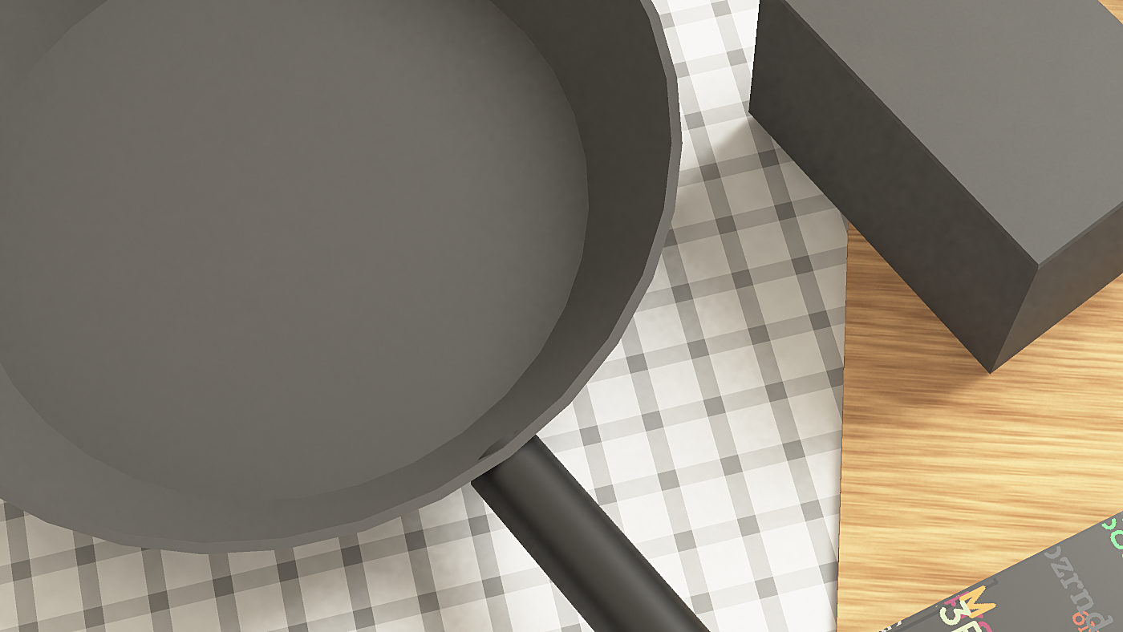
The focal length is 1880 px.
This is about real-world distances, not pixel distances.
Based on this photo, what's the distance between point 754,479 and point 465,392? Tell me briefly.
=> Approximately 8.5 cm.
distance camera point 130,576
Tell me briefly.
=> Looks like 52.4 cm.
What depth would a depth sensor at the camera report for point 465,392? Tell me briefly.
=> 53.6 cm.
From this vantage point, how far off is point 754,479? Tell me briefly.
=> Roughly 52.7 cm.
What's the spatial distance between point 615,264 and point 266,370? Tell me briefly.
=> The distance is about 10.6 cm.
What's the range from the camera to point 867,420? Tell me briefly.
=> Somewhere near 52.9 cm.
Point 788,46 — depth? Tell me briefly.
=> Looks like 51.3 cm.
Can you measure point 867,420 to point 788,46? Tell me briefly.
=> About 10.7 cm, straight-line.
